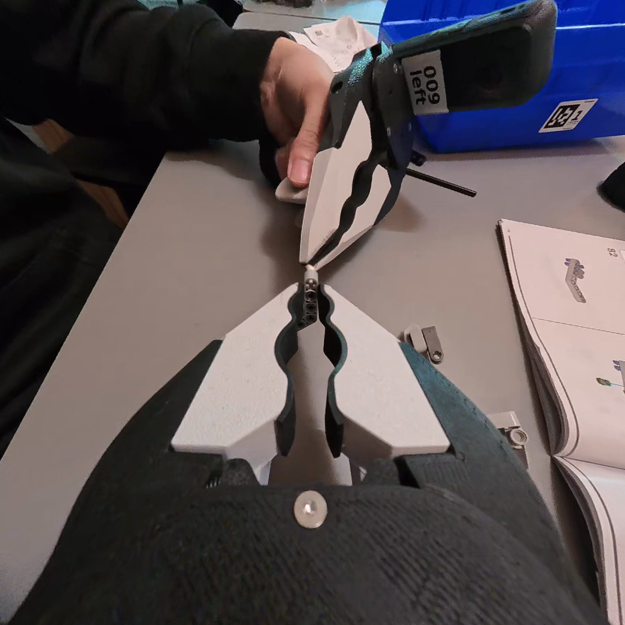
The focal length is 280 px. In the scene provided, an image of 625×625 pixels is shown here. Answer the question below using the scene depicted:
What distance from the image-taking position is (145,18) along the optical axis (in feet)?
0.733

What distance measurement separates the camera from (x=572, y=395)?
169 millimetres

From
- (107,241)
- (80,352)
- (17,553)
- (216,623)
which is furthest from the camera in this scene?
(107,241)

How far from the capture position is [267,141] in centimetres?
24.2

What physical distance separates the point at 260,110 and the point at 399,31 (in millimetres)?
278

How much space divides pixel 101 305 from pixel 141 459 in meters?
0.174

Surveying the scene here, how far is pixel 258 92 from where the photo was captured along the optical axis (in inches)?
8.58

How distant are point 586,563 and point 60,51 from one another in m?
0.484

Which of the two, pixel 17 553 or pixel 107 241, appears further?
pixel 107 241

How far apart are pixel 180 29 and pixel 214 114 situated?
58 millimetres

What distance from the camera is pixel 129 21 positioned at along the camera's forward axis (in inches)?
8.80

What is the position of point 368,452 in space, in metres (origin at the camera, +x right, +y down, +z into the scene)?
(0.013, 0.034, 0.068)

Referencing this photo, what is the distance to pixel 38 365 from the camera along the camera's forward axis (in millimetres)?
199

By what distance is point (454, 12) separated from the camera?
352 mm

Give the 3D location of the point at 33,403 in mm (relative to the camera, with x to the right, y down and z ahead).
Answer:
(-158, 51, 158)

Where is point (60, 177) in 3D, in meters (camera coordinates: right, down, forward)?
(-0.214, -0.114, 0.238)

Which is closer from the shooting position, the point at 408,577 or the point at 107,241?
the point at 408,577

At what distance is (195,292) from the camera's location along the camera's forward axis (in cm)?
20.3

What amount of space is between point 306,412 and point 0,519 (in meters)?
0.154

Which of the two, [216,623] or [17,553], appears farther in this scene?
[17,553]

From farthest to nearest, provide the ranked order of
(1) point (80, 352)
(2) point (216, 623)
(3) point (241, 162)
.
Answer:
(3) point (241, 162), (1) point (80, 352), (2) point (216, 623)

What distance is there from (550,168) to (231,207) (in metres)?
0.341

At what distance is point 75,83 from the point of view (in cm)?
23.9
